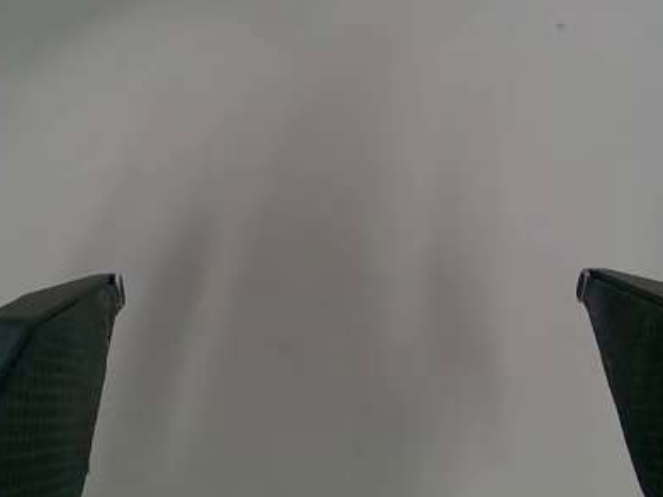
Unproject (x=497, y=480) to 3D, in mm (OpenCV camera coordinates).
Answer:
(41, 57, 166)

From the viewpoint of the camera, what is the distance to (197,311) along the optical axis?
20.2 centimetres

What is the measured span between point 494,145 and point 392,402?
12.2 centimetres

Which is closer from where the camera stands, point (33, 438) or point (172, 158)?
point (33, 438)

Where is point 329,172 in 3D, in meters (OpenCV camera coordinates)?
(-0.001, -0.028, 0.247)

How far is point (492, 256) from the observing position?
0.720ft

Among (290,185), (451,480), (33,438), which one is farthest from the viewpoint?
(290,185)

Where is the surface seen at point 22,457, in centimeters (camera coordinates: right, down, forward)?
(-3.1, 2.1, 6.7)

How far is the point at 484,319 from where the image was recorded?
0.20 meters

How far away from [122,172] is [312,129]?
2.92 inches

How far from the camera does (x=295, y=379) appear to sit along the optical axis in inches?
7.38

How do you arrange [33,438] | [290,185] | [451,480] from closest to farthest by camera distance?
[33,438], [451,480], [290,185]

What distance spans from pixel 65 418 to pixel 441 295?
5.71 inches

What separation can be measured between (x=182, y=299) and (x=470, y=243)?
0.313 ft

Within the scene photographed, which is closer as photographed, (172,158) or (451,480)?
(451,480)

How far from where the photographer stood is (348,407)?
0.597 ft

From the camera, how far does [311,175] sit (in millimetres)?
245

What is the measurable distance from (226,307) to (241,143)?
0.08 m

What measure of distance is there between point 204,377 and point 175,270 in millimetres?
41

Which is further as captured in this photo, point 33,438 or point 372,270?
point 372,270

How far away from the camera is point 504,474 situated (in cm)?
16.7

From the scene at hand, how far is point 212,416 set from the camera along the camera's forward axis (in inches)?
7.08

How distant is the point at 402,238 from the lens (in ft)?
0.74
